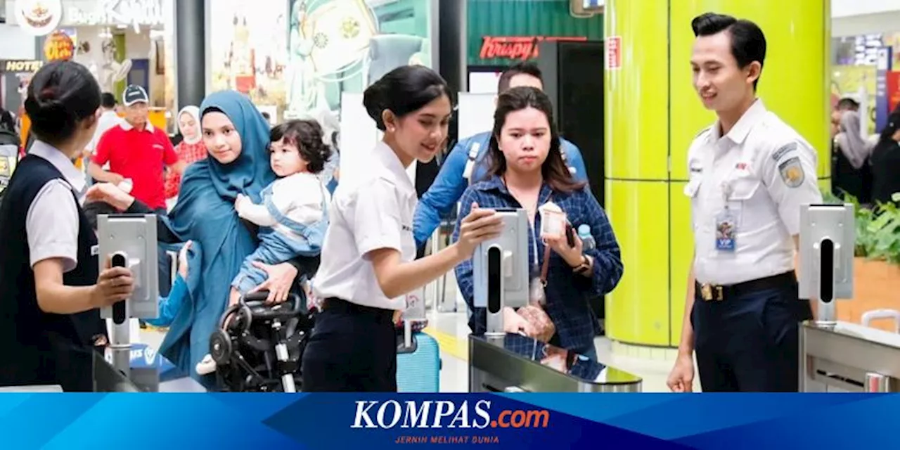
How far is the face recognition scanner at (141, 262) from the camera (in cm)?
311.1
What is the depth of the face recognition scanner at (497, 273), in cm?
318.8
